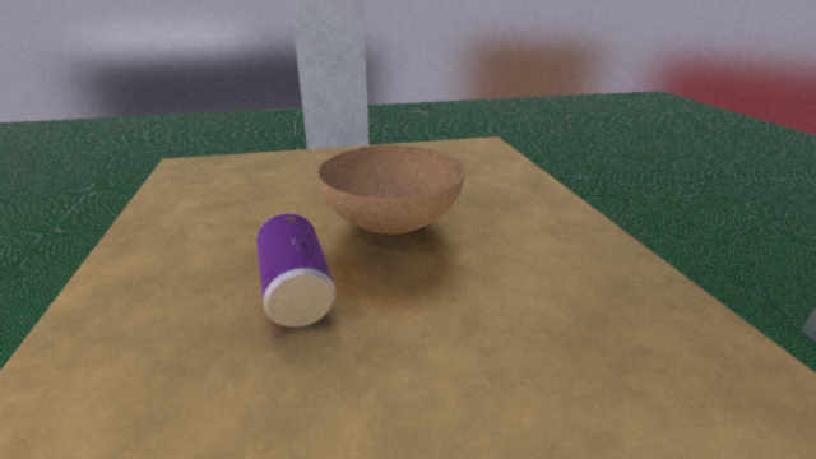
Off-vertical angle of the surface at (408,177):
38°
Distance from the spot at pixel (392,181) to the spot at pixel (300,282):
29.6 cm
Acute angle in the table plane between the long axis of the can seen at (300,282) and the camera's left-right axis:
70°
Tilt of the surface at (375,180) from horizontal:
49°
